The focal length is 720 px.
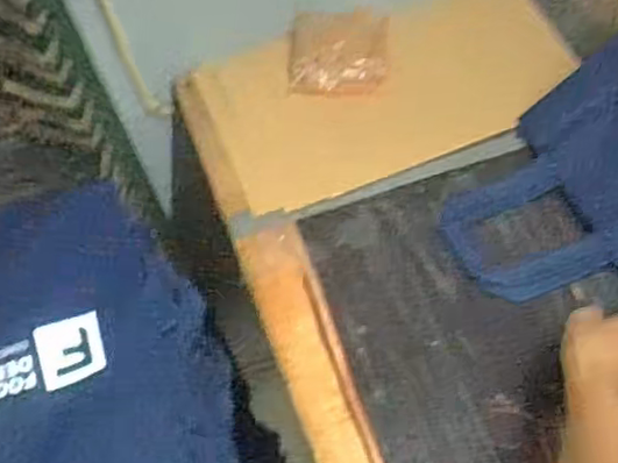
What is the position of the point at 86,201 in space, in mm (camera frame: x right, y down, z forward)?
(-216, -25, 754)

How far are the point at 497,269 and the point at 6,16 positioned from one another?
0.463 metres

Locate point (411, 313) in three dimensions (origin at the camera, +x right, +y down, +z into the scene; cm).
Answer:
(9.8, 7.8, 68.0)

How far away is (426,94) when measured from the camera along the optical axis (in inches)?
31.74

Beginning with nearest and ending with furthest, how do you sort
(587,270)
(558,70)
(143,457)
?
(143,457), (587,270), (558,70)

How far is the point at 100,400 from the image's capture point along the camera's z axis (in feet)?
2.030

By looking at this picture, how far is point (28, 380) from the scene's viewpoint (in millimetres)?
618

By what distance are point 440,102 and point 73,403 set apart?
0.477 m

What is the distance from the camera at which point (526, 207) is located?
72.9cm

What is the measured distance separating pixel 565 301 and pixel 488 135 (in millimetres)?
198

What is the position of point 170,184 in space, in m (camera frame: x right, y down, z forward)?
(-0.171, -0.054, 0.956)

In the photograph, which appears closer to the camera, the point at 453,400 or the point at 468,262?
the point at 453,400

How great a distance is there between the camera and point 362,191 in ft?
2.483

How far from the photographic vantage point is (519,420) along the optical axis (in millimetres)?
597

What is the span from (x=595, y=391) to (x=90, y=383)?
1.356 feet

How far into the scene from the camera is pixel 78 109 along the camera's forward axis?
2.308 feet

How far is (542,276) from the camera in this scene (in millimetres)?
691

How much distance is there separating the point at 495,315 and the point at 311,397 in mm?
193

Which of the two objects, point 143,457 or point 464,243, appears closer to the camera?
point 143,457

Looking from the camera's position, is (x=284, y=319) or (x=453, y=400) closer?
(x=453, y=400)

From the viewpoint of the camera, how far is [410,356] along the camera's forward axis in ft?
2.143

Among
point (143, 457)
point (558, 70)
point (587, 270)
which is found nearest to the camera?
point (143, 457)

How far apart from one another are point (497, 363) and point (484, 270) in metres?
0.098
